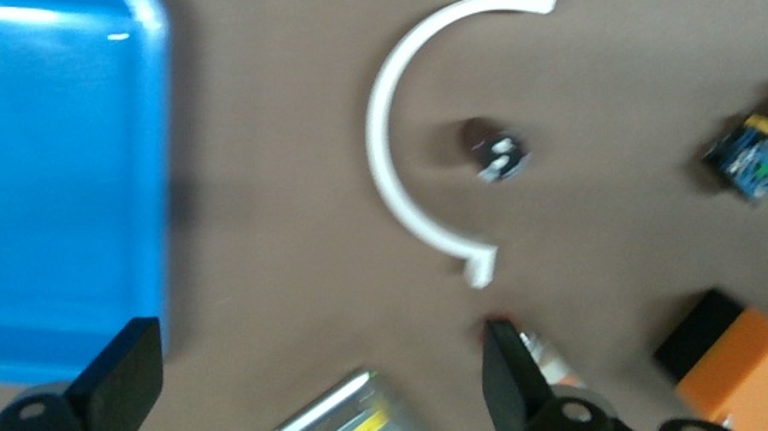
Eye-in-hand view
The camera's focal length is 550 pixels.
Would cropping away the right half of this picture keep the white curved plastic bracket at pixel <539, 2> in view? no
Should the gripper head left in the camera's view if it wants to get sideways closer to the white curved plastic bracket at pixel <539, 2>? no
